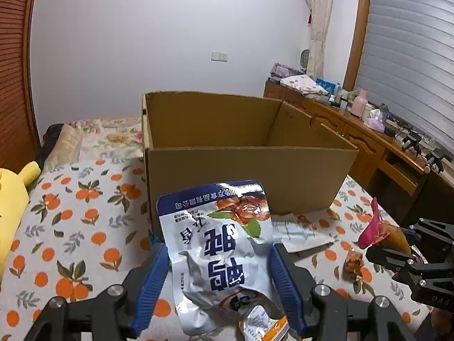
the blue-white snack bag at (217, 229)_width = 5.5 centimetres
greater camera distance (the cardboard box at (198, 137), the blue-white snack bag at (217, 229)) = the cardboard box
